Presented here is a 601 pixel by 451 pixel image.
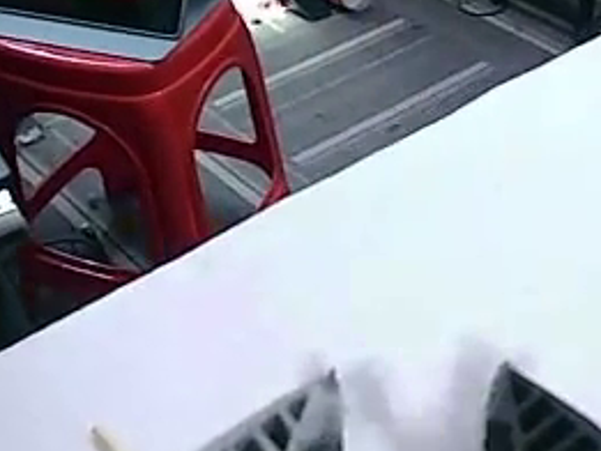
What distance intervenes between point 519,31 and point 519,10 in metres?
0.088

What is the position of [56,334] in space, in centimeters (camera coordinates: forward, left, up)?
(49.8, 11.2, -5.1)

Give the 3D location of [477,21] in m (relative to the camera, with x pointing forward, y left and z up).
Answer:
(2.207, -0.381, 0.440)

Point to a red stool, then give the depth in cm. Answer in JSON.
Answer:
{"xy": [127, 109], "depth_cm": 130.4}

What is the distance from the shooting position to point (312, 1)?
2312 millimetres

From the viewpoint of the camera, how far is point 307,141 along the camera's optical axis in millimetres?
1921

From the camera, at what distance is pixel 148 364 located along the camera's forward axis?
1.572ft

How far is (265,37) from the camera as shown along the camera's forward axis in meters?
2.223

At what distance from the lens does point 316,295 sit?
0.505 metres

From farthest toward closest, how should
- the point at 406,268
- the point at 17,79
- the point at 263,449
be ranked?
the point at 17,79, the point at 406,268, the point at 263,449

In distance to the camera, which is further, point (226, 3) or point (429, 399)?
point (226, 3)

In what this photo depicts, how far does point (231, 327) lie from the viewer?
0.493 m

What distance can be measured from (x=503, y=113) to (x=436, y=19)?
1670 millimetres

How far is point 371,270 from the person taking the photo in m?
0.516

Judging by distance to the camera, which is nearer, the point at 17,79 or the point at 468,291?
the point at 468,291

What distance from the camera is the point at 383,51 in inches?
84.22

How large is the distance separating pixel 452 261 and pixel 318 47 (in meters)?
1.704

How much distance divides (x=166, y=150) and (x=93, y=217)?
460mm
